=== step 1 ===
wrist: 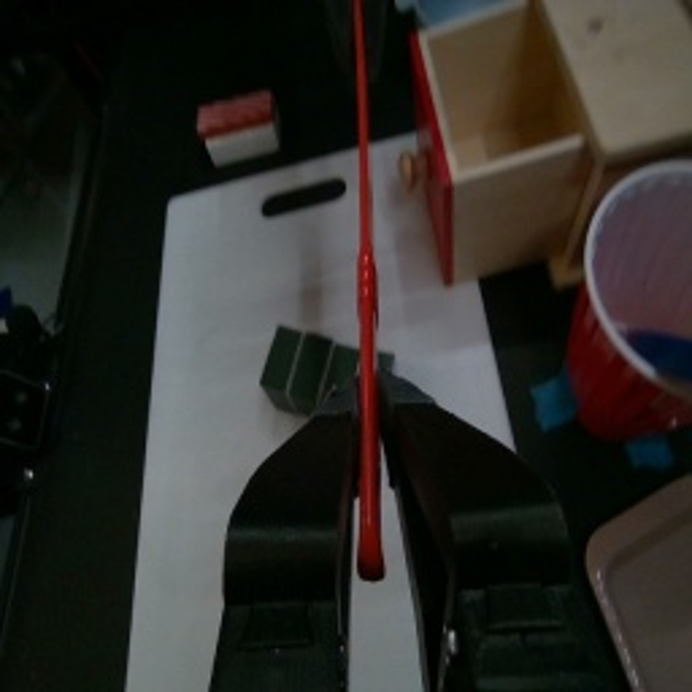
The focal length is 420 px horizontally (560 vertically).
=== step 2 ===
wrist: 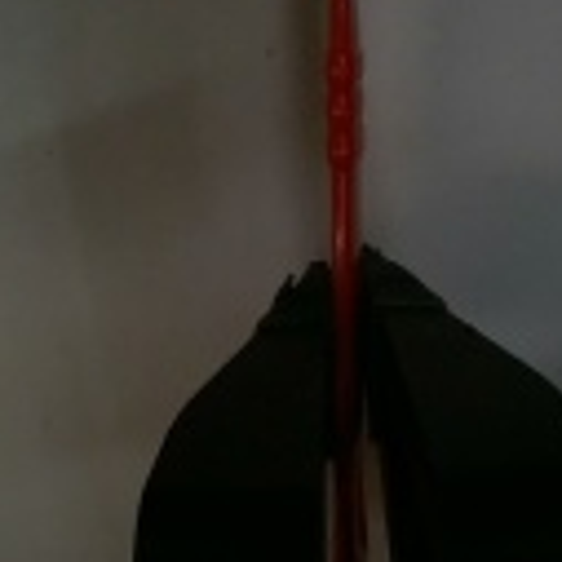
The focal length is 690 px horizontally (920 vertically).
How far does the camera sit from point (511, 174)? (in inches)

About 4.7 inches

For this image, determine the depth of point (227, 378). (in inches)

About 3.9 inches

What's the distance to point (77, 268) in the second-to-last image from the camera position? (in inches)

About 14.2 inches

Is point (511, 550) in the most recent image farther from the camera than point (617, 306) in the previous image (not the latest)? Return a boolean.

False

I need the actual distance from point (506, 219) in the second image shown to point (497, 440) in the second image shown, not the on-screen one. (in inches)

About 1.9 inches

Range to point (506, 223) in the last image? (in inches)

About 4.8 inches

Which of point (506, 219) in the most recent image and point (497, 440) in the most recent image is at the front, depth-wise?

Point (497, 440) in the most recent image

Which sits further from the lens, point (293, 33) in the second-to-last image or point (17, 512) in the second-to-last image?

Point (293, 33) in the second-to-last image

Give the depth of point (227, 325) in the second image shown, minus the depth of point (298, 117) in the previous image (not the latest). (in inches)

-9.5 inches

